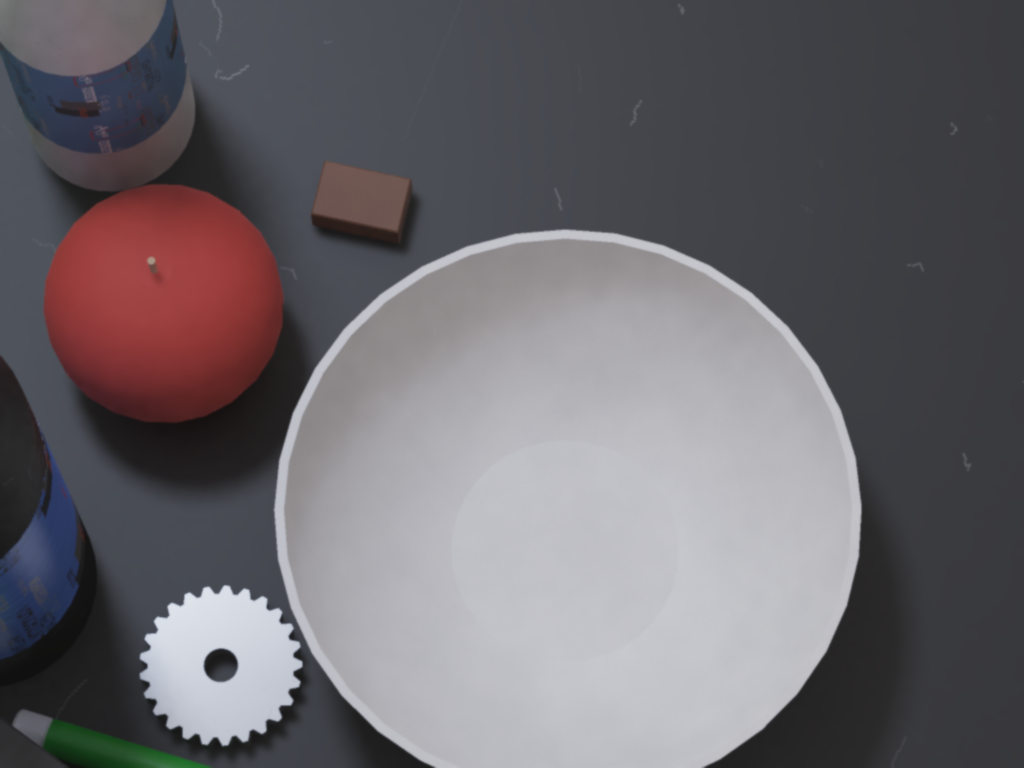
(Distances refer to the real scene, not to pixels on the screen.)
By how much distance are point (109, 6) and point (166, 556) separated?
0.208 meters

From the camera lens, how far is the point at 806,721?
1266 millimetres

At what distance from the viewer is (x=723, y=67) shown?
1.331m

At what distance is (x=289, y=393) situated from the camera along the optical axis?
129.7cm

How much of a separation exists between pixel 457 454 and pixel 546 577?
0.174ft

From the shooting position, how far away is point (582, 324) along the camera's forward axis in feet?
4.194

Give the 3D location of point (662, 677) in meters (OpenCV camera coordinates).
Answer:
(0.051, 0.100, 1.261)

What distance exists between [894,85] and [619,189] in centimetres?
10.6

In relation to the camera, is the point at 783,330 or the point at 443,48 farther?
the point at 443,48

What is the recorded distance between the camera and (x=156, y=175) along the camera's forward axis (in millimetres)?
1317

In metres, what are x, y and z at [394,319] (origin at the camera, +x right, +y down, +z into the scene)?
(-0.040, -0.022, 1.253)

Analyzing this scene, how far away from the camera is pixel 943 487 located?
1.288 meters

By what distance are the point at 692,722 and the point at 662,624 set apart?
0.045m

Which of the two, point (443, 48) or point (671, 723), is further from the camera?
point (443, 48)

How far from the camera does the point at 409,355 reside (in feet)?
4.157

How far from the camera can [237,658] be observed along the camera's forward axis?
1261mm
